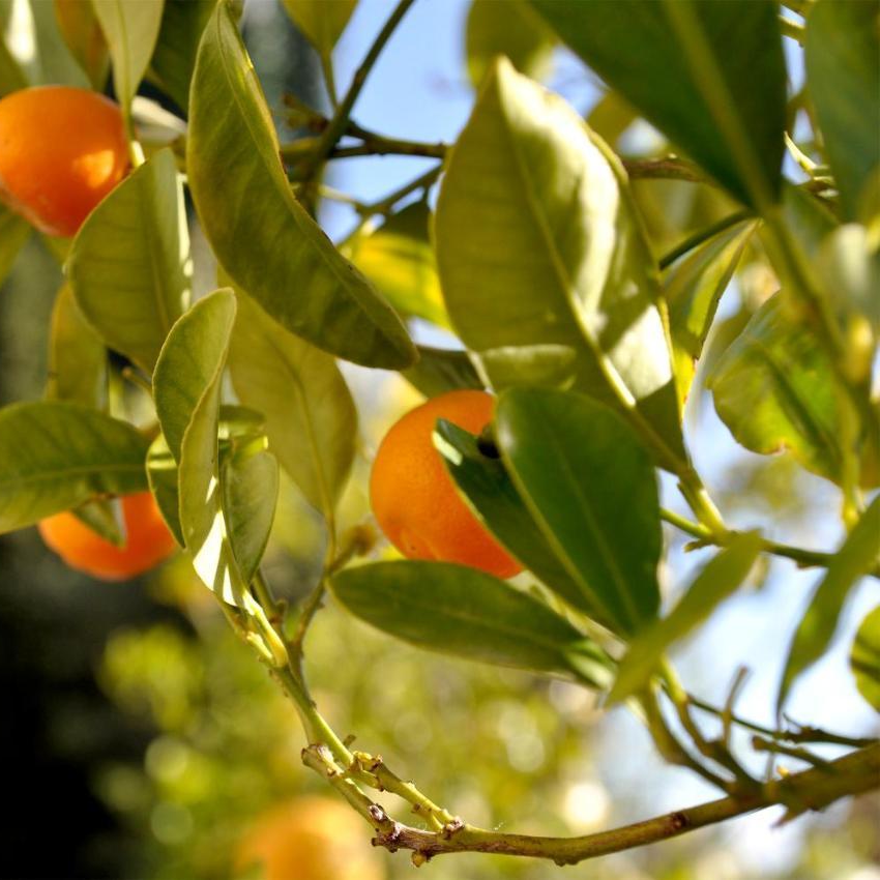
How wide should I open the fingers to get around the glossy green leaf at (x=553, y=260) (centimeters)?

A gripper closing on the glossy green leaf at (x=553, y=260) needs an opening of about 3.1 centimetres.

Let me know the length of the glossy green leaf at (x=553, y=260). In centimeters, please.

The real-world length of the glossy green leaf at (x=553, y=260) comes to approximately 6.2 centimetres.

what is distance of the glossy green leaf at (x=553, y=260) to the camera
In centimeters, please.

From the look of it, the glossy green leaf at (x=553, y=260) is 26.2 centimetres from the camera.

